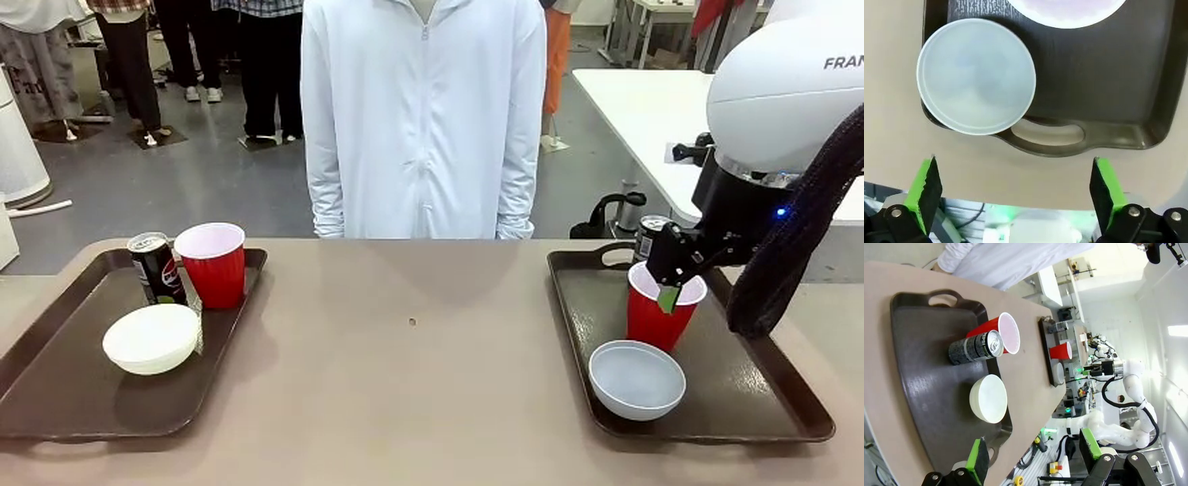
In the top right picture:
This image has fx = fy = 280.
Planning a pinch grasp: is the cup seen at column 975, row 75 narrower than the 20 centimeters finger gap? yes
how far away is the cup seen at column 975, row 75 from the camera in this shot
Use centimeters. 31.2 centimeters
